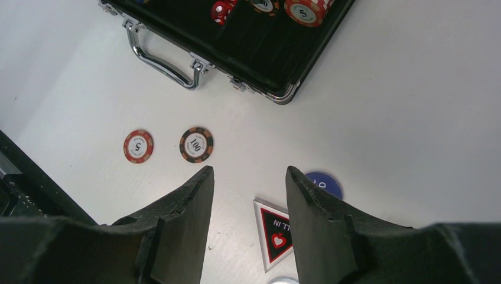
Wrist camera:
Is the tool tip left of the metal handle seen at (133, 26)? Answer: No.
Camera view: the red-and-white poker chip seen at (138, 144) left or right of the gripper? Answer: Left.
How far in the gripper's pointing direction does the metal handle seen at (133, 26) lie beyond the fingertips? Answer: 19.9 cm.
After going 26 cm forward, am I still short of the red-and-white poker chip seen at (138, 144)? Answer: No.
Horizontal alignment with the triangular all-in marker seen at (272, 219) requires moving which way, left or right? Answer: Right.
